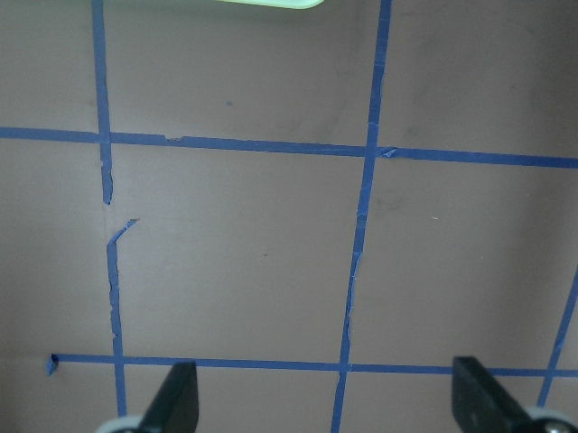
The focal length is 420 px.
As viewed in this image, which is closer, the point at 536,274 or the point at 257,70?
the point at 257,70

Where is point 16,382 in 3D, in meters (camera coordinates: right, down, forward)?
(-0.299, 0.180, 0.455)

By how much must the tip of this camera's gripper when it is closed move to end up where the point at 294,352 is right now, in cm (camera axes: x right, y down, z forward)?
(-0.7, 8.8, 29.4)

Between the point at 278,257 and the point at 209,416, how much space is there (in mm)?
212

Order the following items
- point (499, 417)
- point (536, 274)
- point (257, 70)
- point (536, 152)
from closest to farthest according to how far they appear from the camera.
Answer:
point (499, 417) < point (257, 70) < point (536, 152) < point (536, 274)

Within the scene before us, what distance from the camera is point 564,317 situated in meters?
0.453

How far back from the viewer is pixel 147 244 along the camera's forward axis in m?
0.410

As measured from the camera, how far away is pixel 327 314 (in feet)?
1.448

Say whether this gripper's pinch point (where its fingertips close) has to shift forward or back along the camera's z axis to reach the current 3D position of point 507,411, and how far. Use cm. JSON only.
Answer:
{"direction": "back", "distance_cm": 5.0}

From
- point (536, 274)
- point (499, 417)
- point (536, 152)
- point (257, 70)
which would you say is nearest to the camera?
point (499, 417)

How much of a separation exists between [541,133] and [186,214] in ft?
1.121

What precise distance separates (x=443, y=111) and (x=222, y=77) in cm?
20.0

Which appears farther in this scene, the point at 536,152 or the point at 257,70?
the point at 536,152

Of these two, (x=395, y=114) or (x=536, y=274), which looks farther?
(x=536, y=274)

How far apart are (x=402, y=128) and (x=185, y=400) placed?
319 millimetres

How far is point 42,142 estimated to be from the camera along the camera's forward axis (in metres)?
0.376

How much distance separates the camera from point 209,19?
0.350m

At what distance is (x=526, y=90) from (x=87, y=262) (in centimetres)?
44.5

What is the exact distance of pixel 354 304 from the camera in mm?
439

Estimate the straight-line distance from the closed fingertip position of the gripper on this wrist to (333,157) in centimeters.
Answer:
25.7

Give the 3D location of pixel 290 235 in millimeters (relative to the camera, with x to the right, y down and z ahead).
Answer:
(0, 18, 413)

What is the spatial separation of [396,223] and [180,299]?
0.232 metres

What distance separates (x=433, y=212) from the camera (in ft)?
1.345

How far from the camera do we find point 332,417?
0.484 meters

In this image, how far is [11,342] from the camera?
439mm

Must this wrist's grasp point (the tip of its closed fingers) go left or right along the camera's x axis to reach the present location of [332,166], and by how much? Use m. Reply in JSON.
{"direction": "right", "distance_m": 0.028}

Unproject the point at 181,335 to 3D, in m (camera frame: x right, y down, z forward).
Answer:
(-0.114, 0.124, 0.443)
